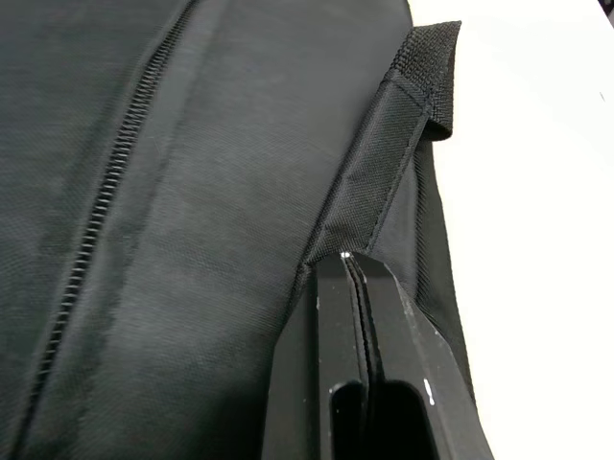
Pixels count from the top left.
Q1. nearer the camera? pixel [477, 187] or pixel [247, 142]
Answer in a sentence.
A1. The closer one is pixel [247, 142].

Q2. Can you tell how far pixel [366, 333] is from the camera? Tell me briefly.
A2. About 2.5 inches.

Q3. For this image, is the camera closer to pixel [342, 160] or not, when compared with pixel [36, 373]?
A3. No.

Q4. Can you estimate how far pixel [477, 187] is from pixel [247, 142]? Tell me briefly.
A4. Estimated: 3.5 inches.

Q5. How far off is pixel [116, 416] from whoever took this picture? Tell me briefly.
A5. Around 2.9 inches.

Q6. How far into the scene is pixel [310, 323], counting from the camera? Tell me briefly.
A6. Roughly 2.6 inches.

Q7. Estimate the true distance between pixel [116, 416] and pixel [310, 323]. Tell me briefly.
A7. Estimated: 1.7 inches.

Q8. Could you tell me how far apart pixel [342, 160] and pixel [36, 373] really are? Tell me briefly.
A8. Best guess: 3.5 inches.

